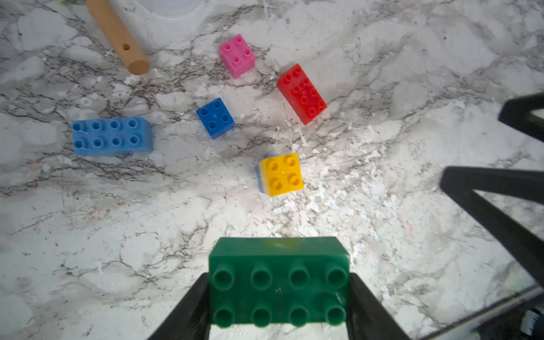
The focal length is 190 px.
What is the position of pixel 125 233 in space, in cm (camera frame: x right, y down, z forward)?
(-16.6, 6.3, 21.2)

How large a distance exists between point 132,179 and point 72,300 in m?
0.130

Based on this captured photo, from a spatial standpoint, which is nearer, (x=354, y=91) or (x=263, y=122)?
(x=263, y=122)

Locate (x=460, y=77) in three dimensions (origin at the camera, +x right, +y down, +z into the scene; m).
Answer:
(0.311, -0.151, 0.319)

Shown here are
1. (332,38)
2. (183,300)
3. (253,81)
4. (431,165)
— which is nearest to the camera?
(183,300)

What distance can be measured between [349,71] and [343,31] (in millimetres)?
56

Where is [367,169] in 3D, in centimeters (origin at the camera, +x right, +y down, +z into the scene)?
(13.4, -0.6, 27.5)

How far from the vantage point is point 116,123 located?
0.199 metres

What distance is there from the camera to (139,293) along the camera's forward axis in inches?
8.34

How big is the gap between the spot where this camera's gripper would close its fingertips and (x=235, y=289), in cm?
2.2

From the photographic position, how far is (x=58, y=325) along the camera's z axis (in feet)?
0.644

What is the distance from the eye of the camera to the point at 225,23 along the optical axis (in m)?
0.245

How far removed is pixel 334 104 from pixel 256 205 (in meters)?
0.170

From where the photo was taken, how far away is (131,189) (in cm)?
21.5

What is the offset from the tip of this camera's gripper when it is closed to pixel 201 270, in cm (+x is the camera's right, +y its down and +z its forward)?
(-8.7, 5.7, 13.0)

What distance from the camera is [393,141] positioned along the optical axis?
0.286 metres

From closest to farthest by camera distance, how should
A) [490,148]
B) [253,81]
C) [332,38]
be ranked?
1. [253,81]
2. [332,38]
3. [490,148]

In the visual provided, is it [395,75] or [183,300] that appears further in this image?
[395,75]

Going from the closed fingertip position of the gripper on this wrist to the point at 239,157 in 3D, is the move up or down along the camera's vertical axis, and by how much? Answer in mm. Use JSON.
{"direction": "up", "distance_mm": 69}

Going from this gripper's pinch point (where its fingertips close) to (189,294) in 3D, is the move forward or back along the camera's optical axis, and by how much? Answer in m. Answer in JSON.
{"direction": "back", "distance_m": 0.017}

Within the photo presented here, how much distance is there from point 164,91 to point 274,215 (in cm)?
19.5

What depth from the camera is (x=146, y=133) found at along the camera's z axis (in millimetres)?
209

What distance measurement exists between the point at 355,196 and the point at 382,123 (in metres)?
0.112

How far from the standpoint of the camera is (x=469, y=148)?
0.315 metres

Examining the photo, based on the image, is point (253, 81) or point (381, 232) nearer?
point (253, 81)

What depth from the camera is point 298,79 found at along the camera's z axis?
9.35 inches

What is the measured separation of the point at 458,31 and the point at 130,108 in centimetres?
51.3
